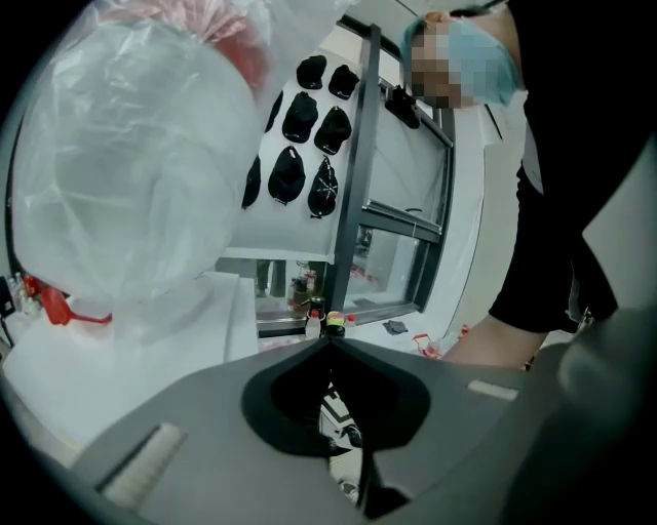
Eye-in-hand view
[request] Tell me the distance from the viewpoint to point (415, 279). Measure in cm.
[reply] Point (415, 279) sits about 123.0 centimetres away.
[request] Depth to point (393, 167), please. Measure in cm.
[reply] Somewhere near 75.0 centimetres.
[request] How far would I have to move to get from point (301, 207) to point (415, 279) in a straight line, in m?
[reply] Around 1.107 metres, point to point.
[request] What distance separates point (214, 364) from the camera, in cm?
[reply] Around 8.6 centimetres.
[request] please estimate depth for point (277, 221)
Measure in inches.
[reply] It's roughly 25.4 inches from the lens.
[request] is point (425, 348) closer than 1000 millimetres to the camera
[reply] yes
